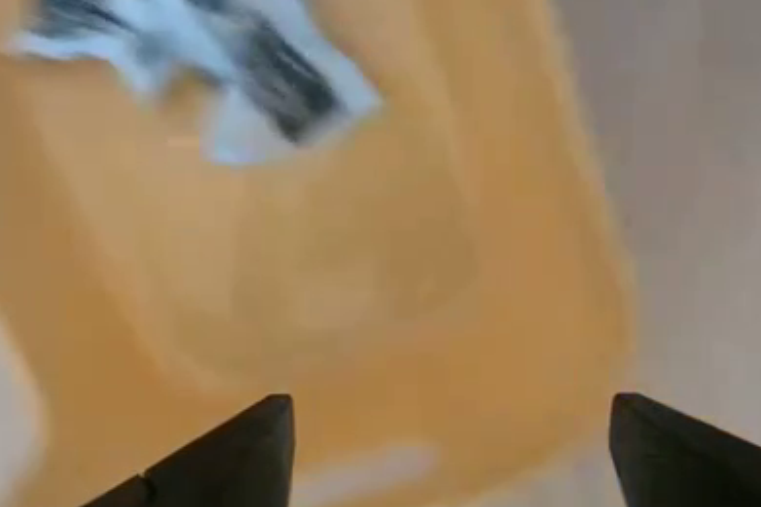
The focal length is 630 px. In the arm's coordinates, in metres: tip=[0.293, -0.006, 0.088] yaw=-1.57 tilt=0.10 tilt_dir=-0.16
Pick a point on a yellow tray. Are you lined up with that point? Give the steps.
Yellow tray: at (350, 299)
Spot straight below the gripper: (421, 296)
Gap right in the picture ≈ -0.022 m
Gap up in the picture ≈ -0.001 m
Picture right, in the arm's axes = (cos(yaw), sin(yaw)) = (cos(-1.57), sin(-1.57)) = (0.001, -1.000)
Picture up, in the arm's axes = (-sin(yaw), cos(yaw)) = (1.000, 0.001)
Move = gap right * picture right + gap up * picture up = -0.022 * (0.001, -1.000) + (-0.001) * (1.000, 0.001) = (-0.001, 0.022) m
New position = tip + move = (0.293, -0.006) + (-0.001, 0.022) = (0.292, 0.016) m
Distance to move = sqrt((-0.001)^2 + 0.022^2) = 0.022 m
Lined up (within 0.02 m)? 0.022 >= 0.02, so no
